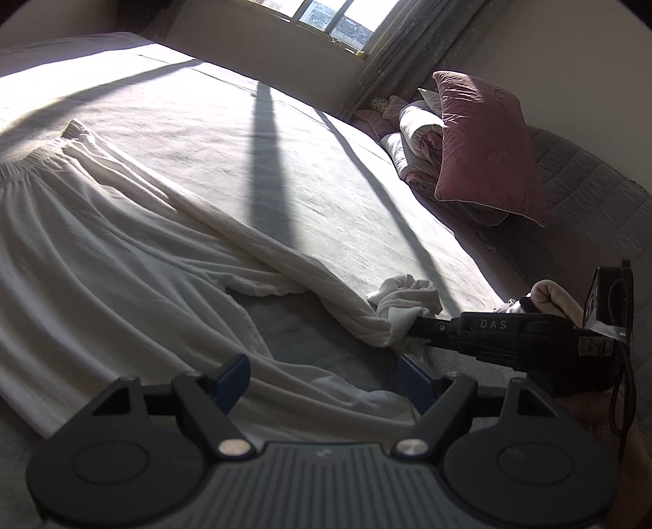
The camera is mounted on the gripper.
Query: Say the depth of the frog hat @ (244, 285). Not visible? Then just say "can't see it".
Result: can't see it
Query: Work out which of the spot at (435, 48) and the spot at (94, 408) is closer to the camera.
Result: the spot at (94, 408)
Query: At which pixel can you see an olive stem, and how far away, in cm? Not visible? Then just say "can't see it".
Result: can't see it
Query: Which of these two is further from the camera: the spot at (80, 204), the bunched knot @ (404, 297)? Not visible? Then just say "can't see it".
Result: The bunched knot @ (404, 297) is the more distant one.
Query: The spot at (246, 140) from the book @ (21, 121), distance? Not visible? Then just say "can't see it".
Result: can't see it
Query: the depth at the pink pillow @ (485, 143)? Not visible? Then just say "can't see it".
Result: 77.8cm.
